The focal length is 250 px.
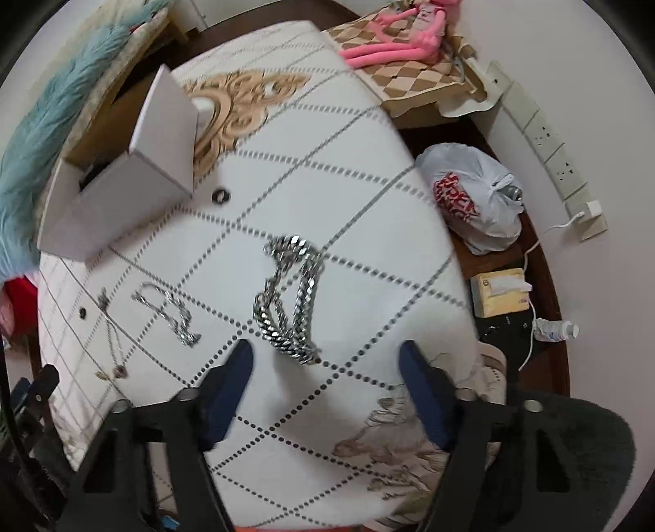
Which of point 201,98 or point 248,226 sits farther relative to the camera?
point 201,98

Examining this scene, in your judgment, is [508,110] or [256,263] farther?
[508,110]

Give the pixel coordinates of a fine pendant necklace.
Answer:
(112, 339)

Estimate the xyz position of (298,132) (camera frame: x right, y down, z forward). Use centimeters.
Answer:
(-2.1, -10.9, 16.6)

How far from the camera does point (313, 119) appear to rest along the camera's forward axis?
6.55 inches

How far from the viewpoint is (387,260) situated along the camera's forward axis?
5.49 inches

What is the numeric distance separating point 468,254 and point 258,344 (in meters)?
0.564

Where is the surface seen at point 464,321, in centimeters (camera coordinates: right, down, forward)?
(7.8, 2.5, 12.6)

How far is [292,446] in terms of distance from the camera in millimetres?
128

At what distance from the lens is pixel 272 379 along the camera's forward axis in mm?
137

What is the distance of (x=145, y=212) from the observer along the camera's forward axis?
0.162 metres

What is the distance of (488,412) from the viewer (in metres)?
0.062

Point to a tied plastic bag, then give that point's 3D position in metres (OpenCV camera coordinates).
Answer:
[475,201], at (0.275, -0.142, 0.391)

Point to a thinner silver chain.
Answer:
(168,313)

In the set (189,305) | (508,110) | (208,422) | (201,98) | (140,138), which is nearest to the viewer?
(208,422)

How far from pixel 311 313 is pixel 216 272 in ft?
0.227

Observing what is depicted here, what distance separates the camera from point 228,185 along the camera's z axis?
0.545 feet

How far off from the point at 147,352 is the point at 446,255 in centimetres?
22.0

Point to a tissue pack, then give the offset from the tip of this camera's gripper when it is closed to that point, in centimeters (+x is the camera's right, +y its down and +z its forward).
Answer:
(497,295), offset (35.9, -0.1, 31.2)

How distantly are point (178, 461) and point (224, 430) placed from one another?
0.093ft

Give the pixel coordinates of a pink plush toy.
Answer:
(428, 39)

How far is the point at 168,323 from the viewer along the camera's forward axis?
0.505 feet

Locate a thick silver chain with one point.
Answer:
(290,298)
